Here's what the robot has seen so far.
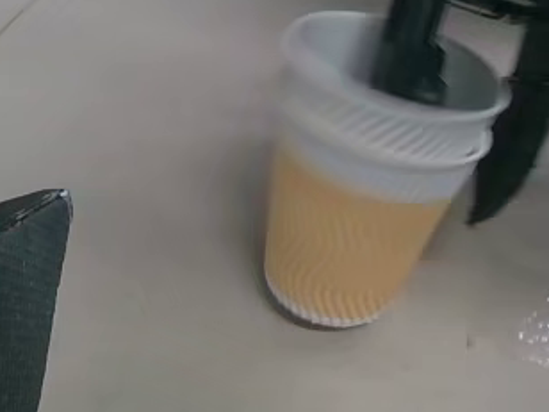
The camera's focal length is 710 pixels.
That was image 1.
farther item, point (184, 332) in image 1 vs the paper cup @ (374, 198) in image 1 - point (184, 332) in image 1
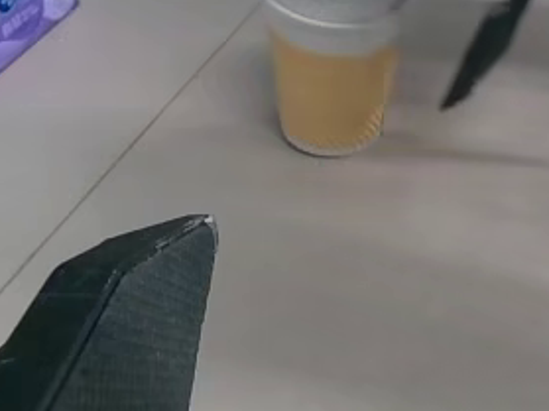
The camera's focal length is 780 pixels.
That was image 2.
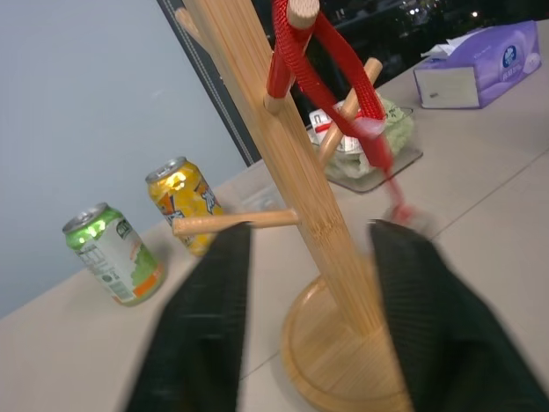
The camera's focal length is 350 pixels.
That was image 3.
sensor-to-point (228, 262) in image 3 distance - 3.2 in
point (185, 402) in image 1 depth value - 9.7 in
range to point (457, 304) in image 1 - 10.9 in
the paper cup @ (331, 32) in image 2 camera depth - 12.9 in
